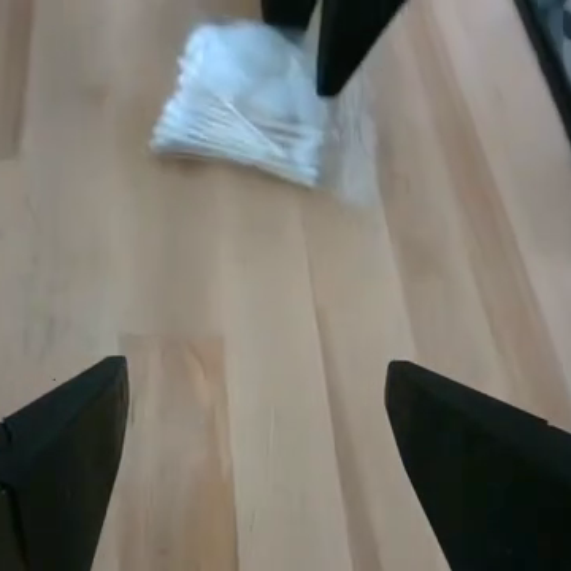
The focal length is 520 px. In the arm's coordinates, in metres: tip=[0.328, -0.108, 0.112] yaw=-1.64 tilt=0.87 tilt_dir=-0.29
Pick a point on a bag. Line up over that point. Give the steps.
Bag: at (246, 118)
Spot straight below the gripper: (174, 460)
Offset right in the picture ≈ 0.023 m
Offset up in the picture ≈ 0.153 m
Picture right, in the arm's axes = (cos(yaw), sin(yaw)) = (cos(-1.64), sin(-1.64)) = (-0.069, -0.998)
Picture up, in the arm's axes = (-sin(yaw), cos(yaw)) = (0.998, -0.069)
Move = offset right · picture right + offset up · picture up = 0.023 · (-0.069, -0.998) + 0.153 · (0.998, -0.069) = (0.151, -0.034) m
Target = tip + move = (0.328, -0.108) + (0.151, -0.034) = (0.479, -0.142) m
Distance to move = √(0.151² + (-0.034)²) = 0.155 m
Lined up before the move (within 0.02 m)? 0.155 ≥ 0.02, so no
